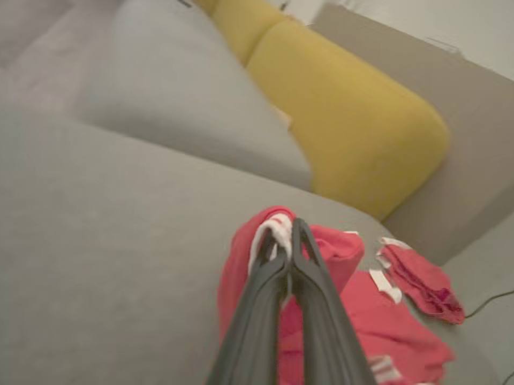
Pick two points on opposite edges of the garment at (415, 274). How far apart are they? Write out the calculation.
Actual span ≈ 20.8 cm
Edge pixels: (381, 238), (462, 322)
Apparent span = √((462 − 381)² + (322 − 238)²) = 117 px
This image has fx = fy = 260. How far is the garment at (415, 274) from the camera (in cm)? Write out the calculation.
Depth = focal length × actual span / apparent span = 260 × 20.8 / 117 = 46.2 cm
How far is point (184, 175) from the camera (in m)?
0.322
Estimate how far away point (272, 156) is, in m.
0.667
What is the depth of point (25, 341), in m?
0.130
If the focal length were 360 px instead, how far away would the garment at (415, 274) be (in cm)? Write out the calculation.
Depth = focal length × actual span / apparent span = 360 × 20.8 / 117 = 64.0 cm
